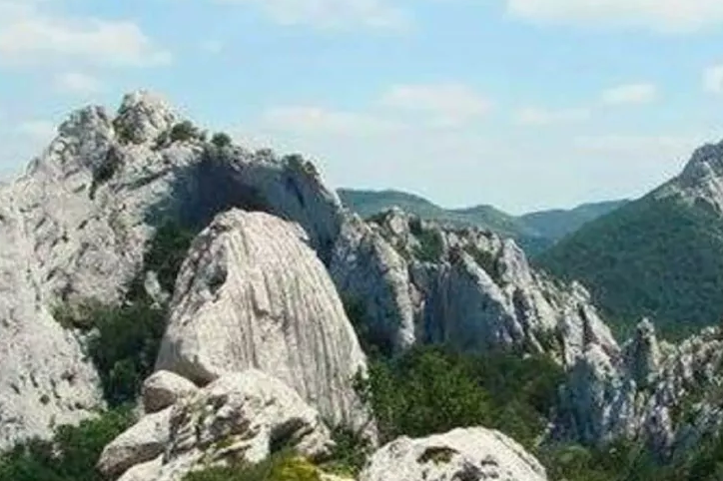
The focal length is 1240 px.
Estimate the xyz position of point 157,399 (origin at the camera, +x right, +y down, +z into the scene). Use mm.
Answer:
(-10078, 7893, 61109)

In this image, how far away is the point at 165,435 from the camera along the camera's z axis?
1917 inches

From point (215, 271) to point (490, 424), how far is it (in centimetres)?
2509

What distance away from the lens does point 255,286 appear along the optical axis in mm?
79509

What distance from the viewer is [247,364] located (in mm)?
74687

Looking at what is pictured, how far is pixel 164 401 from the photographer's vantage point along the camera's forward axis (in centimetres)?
6077

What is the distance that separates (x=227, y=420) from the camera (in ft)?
149

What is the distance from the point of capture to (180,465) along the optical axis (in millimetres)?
43776

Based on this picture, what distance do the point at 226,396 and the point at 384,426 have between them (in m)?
20.0

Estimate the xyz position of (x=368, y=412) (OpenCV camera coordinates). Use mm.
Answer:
(468, 10934, 77916)

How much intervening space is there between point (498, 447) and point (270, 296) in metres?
46.0

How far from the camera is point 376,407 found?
67264 mm

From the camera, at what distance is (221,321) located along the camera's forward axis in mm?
74113

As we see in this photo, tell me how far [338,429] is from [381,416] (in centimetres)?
1080

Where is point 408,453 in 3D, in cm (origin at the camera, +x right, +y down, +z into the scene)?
(130, 585, 3357)

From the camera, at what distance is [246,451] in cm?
4274
